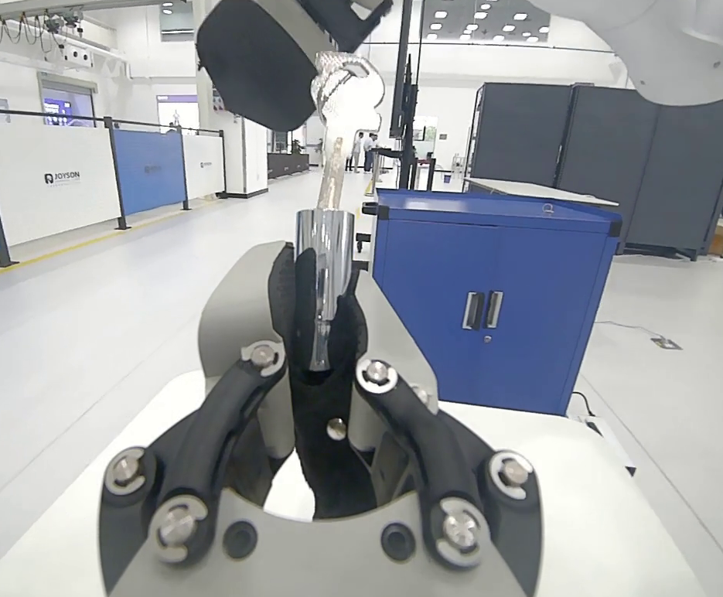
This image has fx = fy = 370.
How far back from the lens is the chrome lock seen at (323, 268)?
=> ~11.2 centimeters.
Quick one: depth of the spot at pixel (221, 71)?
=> ~15.6 centimeters.
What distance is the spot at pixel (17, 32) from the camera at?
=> ~433.7 centimeters.
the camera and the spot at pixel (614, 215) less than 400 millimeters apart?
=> No.
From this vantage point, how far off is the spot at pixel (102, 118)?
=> ~334.7 centimeters.
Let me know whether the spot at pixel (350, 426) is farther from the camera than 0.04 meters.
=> Yes.
